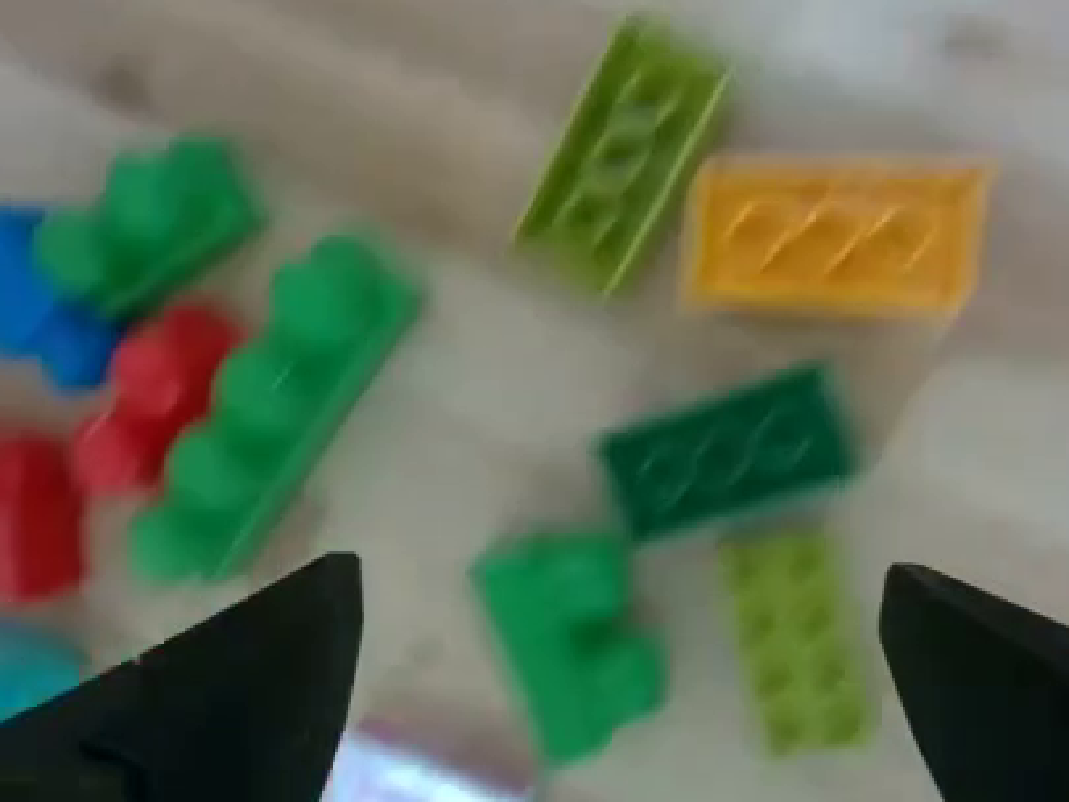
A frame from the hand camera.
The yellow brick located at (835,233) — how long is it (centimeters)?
6.7 centimeters
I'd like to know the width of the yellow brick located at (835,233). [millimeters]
37 millimeters
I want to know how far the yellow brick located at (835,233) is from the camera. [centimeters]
20.4 centimeters
